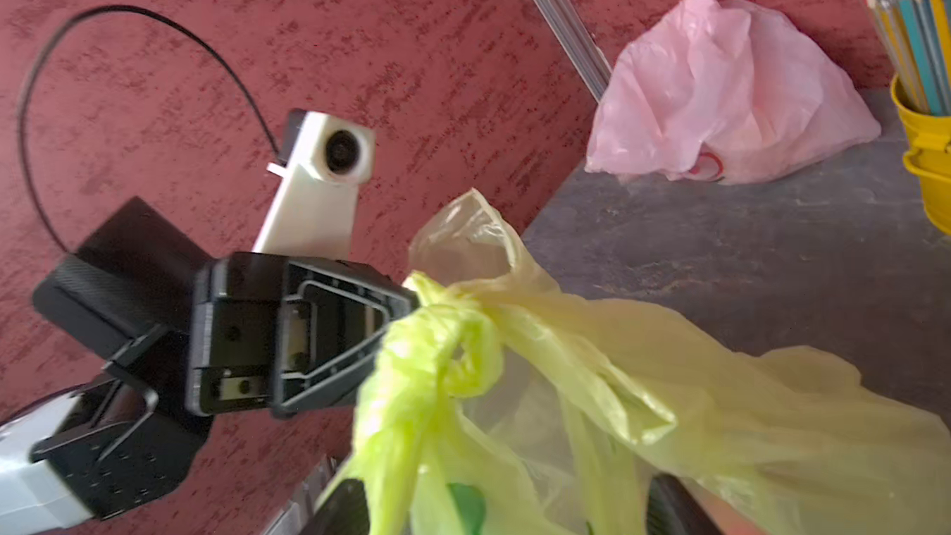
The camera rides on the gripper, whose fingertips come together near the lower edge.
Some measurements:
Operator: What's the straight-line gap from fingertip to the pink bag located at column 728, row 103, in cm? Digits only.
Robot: 42.6
